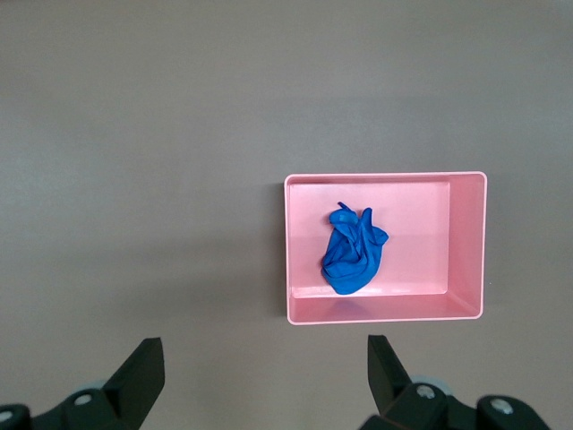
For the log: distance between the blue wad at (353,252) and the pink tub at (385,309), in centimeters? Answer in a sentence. The straight-line distance between the blue wad at (353,252) and the pink tub at (385,309) is 11.7cm.
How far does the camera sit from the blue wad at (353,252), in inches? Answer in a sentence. The camera is separated from the blue wad at (353,252) by 23.8in.
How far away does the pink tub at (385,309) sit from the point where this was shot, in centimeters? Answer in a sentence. In this image, the depth of the pink tub at (385,309) is roughly 60.8cm.
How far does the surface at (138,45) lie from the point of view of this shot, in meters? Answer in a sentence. Relative to the camera, the surface at (138,45) sits at a depth of 0.605m.
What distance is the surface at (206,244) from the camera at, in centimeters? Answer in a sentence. The distance between the lens and the surface at (206,244) is 64.1cm.
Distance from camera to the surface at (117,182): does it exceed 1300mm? nope
